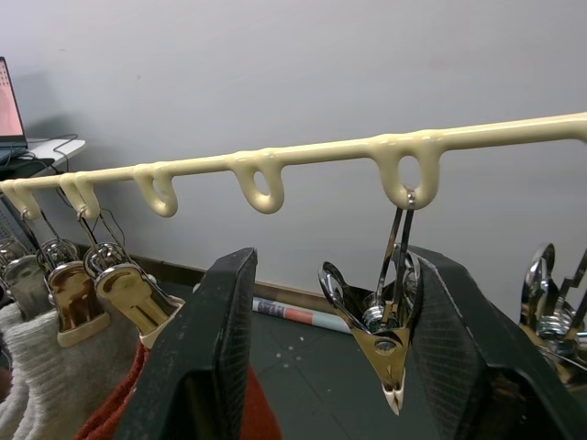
Could you estimate how far the surface at x=306, y=317 is from the camera in inches? Answer: 44.0 inches.
what's the gap in depth from the surface at x=433, y=263 to the surface at x=72, y=150
Answer in inches. Answer: 33.1 inches.
For this image, determine the depth of the surface at x=228, y=328. Answer in inches. Answer: 2.7 inches.
Length of the straight line joining the surface at x=236, y=273 and the surface at x=228, y=328 in inches? Answer: 0.6 inches.
As seen in the photo, which lies farther from the camera: the surface at x=15, y=81 or the surface at x=236, y=273? Answer: The surface at x=15, y=81.
